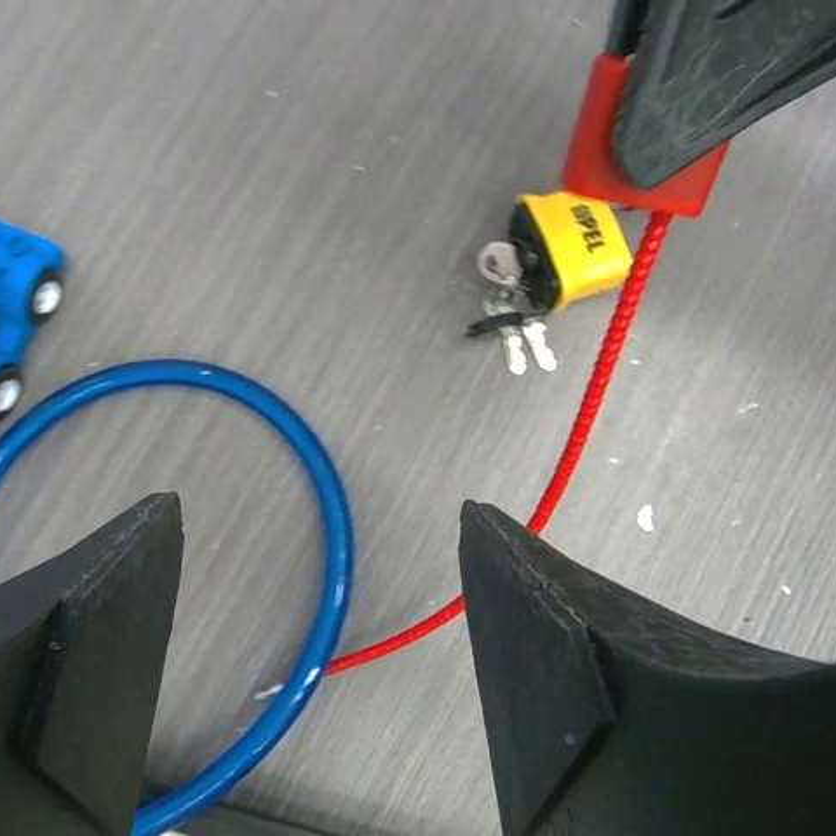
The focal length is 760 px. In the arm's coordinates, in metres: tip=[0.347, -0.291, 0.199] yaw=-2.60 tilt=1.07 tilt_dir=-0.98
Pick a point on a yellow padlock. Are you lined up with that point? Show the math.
Yellow padlock: at (579, 248)
Spot straight below the gripper: (360, 544)
Gap right in the image ≈ 0.093 m
Gap up in the image ≈ 0.119 m
Image right, in the arm's axes = (cos(yaw), sin(yaw)) = (cos(-2.60), sin(-2.60)) = (-0.857, -0.516)
Image up, in the arm's axes = (-sin(yaw), cos(yaw)) = (0.516, -0.857)
Move = gap right × image right + gap up × image up = 0.093 × (-0.857, -0.516) + 0.119 × (0.516, -0.857) = (-0.018, -0.150) m
Target = tip + move = (0.347, -0.291) + (-0.018, -0.150) = (0.329, -0.441) m
Distance to move = √((-0.018)² + (-0.150)²) = 0.151 m
Lined up (within 0.02 m)? 0.151 ≥ 0.02, so no
